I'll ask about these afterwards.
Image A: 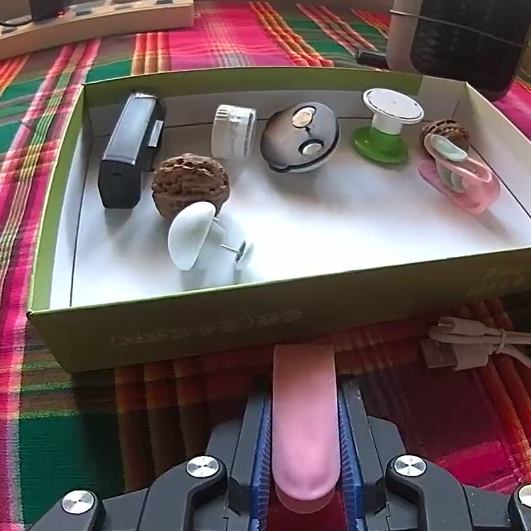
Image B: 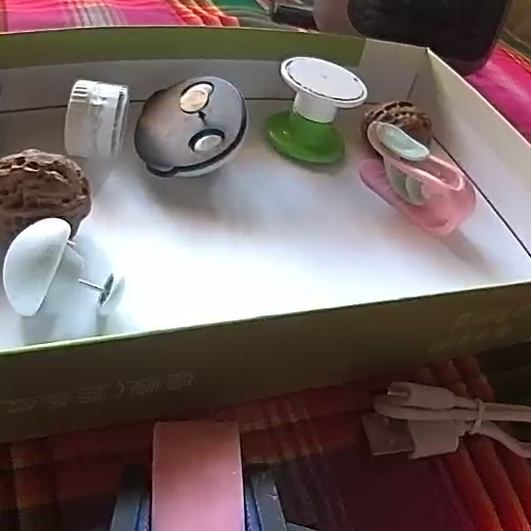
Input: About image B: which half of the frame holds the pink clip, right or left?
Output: right
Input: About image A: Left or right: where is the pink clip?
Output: right
